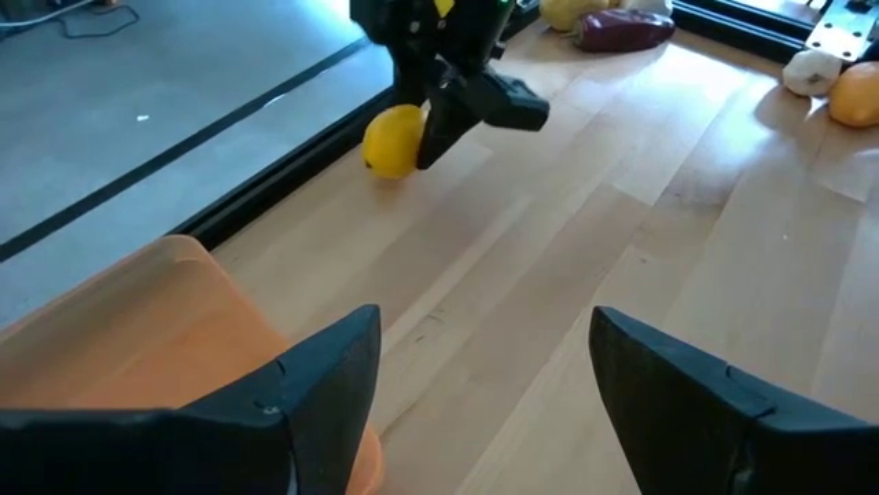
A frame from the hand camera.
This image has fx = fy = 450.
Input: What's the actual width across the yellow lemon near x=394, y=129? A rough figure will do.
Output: 42 mm
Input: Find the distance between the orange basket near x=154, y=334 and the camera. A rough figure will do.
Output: 283 mm
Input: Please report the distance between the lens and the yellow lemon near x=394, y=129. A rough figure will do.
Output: 338 mm
